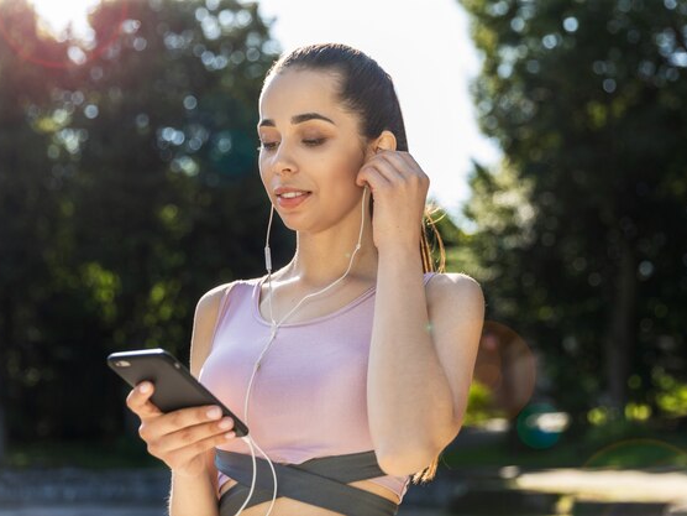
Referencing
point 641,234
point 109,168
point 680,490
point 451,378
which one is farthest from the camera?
point 641,234

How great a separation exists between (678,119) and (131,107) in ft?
51.2

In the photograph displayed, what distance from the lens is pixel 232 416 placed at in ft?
7.69

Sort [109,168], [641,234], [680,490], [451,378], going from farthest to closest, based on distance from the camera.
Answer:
[641,234] > [109,168] > [680,490] > [451,378]

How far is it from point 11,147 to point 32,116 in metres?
1.65

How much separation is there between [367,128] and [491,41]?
1392 inches

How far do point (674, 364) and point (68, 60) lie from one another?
22.4 m

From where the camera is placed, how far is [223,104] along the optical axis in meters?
31.1

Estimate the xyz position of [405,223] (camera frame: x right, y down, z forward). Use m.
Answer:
(0.13, -0.07, 2.53)

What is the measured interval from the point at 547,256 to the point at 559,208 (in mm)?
2034

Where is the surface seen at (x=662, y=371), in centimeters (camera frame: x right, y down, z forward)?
(1082, 385, 4003)

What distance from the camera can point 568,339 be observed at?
38.9 meters

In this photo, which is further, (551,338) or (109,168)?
(551,338)

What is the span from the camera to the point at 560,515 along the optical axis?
21.0 meters

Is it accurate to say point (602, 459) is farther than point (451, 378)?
Yes

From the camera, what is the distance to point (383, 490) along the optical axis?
2.52 m

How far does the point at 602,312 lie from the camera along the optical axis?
126 feet

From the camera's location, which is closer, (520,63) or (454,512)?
(454,512)

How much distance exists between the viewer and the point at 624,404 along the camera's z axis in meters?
36.4

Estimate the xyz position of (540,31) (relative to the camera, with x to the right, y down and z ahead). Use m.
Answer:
(5.68, -6.52, 34.09)

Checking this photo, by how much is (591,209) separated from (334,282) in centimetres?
3440

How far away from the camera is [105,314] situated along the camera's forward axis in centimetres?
3514

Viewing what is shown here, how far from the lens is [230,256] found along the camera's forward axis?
101 feet
